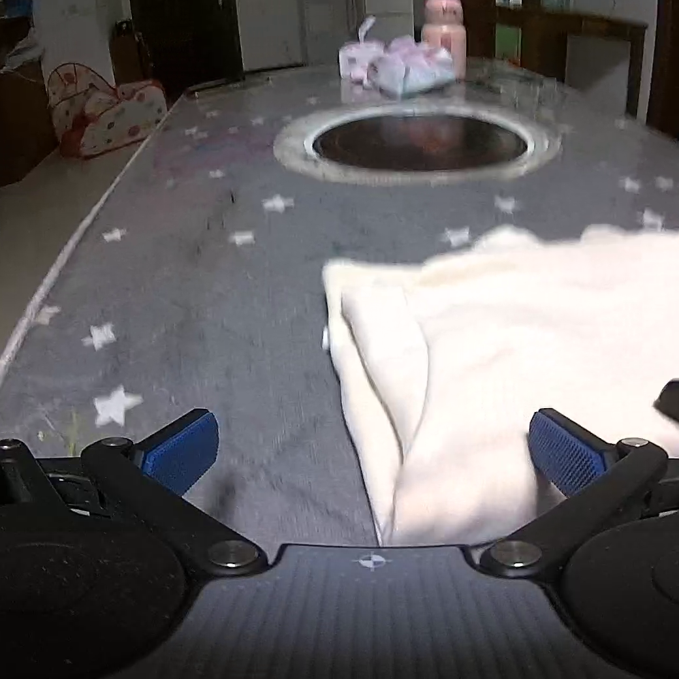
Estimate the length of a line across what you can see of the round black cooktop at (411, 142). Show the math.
Real size ≈ 23.6 cm
Endpoints: (313, 144), (525, 141)
Size in the image = √((525 - 313)² + (144 - 141)²) = 212 px
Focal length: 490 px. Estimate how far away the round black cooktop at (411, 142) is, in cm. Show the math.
Depth = focal length × real size / size in the image = 490 × 23.6 / 212 = 54.5 cm
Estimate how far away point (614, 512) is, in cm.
6.7
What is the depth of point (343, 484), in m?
0.173
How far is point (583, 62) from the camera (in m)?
2.594
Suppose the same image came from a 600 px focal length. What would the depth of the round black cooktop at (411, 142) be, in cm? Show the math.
Depth = focal length × real size / size in the image = 600 × 23.6 / 212 = 66.8 cm
